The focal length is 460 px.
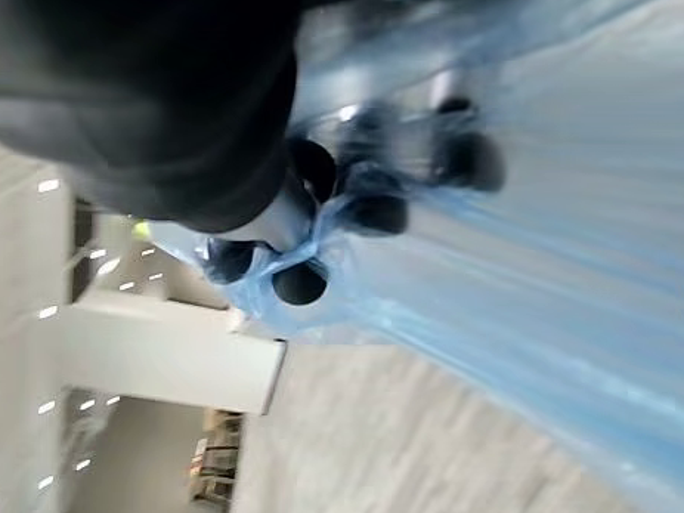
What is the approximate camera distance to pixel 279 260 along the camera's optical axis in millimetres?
115

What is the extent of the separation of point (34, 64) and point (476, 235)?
0.16m

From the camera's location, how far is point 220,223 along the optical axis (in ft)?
0.24

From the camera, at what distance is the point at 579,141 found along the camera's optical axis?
0.556ft

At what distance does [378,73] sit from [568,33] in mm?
74

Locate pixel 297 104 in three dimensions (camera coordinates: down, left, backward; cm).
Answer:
(-4.2, 1.2, -12.6)

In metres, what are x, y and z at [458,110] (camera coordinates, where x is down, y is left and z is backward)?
(-0.051, -0.040, -0.166)

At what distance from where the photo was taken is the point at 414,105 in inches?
6.14

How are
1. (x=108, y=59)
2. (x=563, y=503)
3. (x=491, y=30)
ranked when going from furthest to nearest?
(x=563, y=503), (x=491, y=30), (x=108, y=59)

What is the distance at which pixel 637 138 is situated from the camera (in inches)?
6.58

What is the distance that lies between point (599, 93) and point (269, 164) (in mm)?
145

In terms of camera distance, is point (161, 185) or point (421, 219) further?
point (421, 219)

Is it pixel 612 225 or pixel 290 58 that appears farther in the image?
pixel 612 225

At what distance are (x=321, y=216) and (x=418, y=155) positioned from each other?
0.06m

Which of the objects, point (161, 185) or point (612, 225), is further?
point (612, 225)

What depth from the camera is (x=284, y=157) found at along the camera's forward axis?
7.3 cm

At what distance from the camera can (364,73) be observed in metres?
0.13

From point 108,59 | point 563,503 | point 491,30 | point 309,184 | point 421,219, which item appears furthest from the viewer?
point 563,503

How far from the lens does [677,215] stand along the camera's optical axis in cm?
16.6

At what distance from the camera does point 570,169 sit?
0.561 ft

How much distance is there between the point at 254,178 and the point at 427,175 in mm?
108

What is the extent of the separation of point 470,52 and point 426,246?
6.3 centimetres

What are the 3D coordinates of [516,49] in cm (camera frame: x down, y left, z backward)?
(-6.9, -5.7, -16.3)
